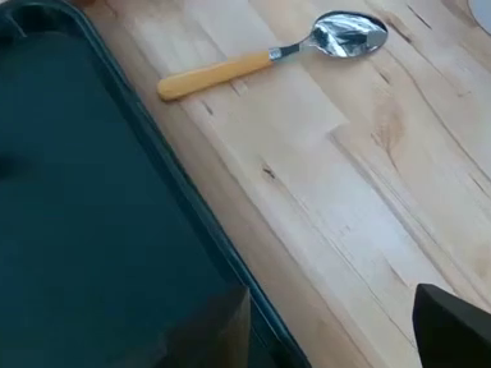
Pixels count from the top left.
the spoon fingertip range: 0.29 m
